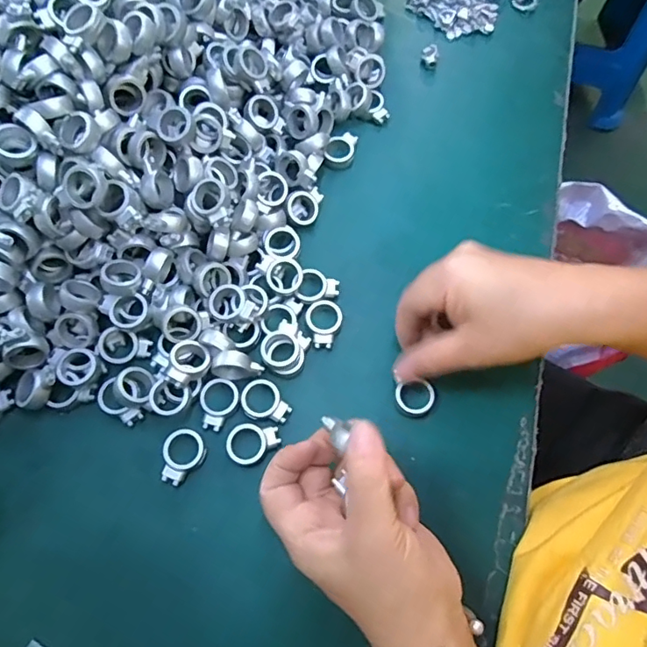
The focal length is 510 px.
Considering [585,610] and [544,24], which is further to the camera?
[544,24]

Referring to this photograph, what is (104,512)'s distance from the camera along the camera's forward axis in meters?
0.318

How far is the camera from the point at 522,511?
12.63 inches

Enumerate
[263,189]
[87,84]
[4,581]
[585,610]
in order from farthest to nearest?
[263,189], [87,84], [4,581], [585,610]

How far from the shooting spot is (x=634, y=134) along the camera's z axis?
1.281 m

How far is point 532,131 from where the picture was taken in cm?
43.6

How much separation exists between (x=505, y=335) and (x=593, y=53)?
117.8 centimetres

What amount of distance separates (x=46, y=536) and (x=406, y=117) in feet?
1.359

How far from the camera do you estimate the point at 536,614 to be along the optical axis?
0.257m

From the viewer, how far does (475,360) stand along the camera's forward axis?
11.75 inches

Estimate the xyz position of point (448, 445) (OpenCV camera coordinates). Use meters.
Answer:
(0.082, 0.081, 0.334)

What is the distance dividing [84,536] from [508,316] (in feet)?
0.942

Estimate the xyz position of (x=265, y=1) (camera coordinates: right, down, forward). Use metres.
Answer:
(-0.051, -0.282, 0.443)

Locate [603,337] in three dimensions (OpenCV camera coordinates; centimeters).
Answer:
(15.4, 0.7, 27.9)

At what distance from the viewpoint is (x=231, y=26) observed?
41.5 cm

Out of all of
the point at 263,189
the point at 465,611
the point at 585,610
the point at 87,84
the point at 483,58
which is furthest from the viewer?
the point at 483,58

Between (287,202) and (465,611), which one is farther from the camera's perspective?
(287,202)

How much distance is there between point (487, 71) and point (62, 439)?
461mm

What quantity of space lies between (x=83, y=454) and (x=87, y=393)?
4.0cm

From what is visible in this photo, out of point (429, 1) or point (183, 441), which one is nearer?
point (183, 441)

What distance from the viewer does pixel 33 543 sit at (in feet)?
1.018

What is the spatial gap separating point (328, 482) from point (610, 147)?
1333 mm

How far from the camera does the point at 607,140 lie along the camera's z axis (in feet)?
4.192
